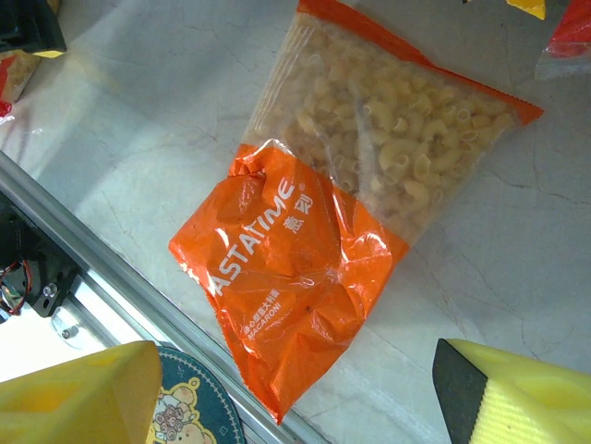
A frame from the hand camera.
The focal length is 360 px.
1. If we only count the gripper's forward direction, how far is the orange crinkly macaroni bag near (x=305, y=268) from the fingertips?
0.152 metres
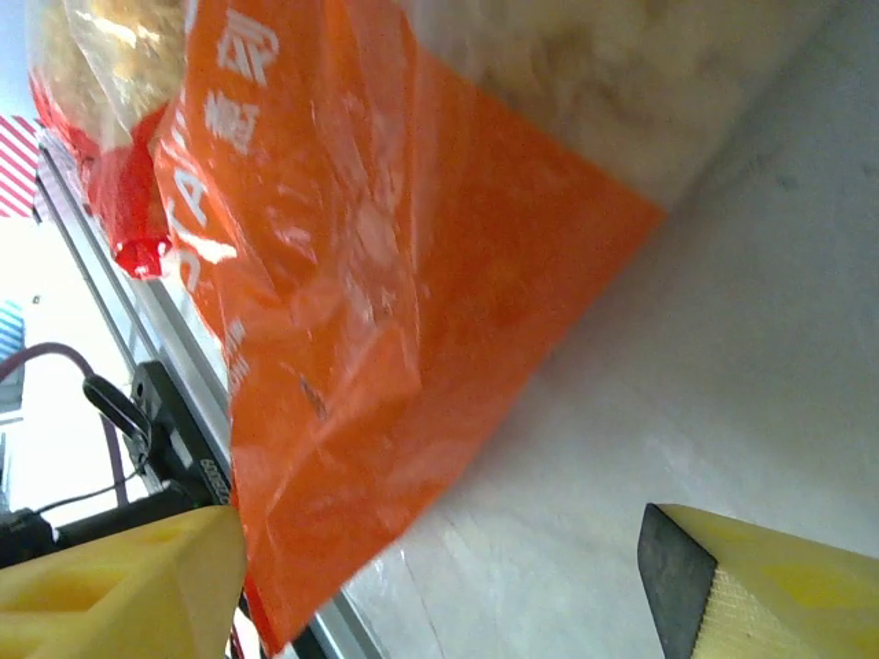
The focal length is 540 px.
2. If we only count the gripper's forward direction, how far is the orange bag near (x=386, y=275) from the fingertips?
0.033 metres
